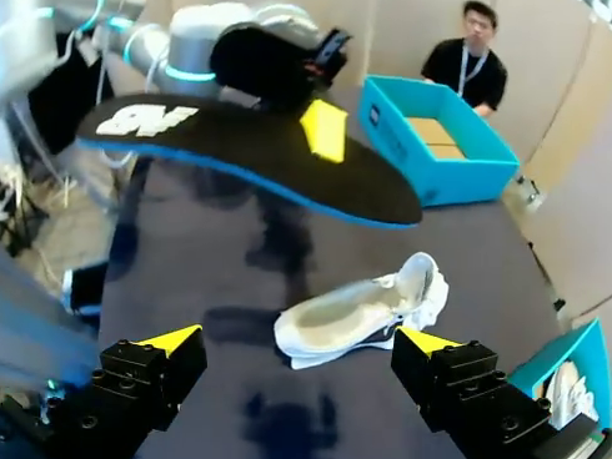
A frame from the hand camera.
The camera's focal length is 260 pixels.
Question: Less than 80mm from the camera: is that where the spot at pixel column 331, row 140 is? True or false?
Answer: False

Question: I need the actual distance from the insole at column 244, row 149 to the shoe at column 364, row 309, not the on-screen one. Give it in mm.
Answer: 273mm

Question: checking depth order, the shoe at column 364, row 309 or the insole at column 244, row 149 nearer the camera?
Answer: The insole

